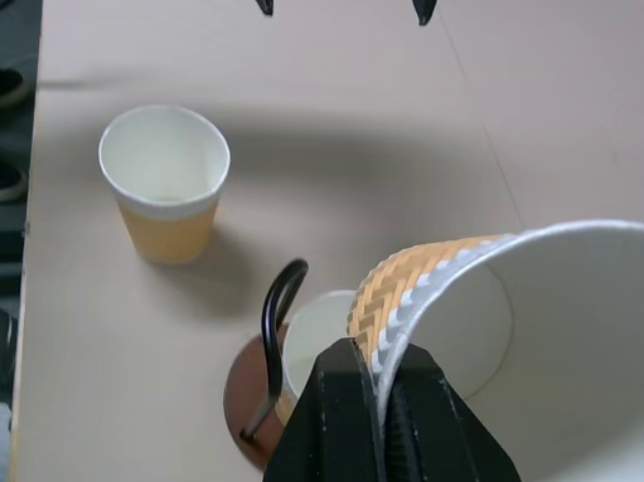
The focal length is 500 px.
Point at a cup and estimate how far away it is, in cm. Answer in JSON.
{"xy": [163, 154], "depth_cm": 32.2}
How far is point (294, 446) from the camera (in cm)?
6.7
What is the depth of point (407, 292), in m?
0.08
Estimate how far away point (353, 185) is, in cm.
43.3
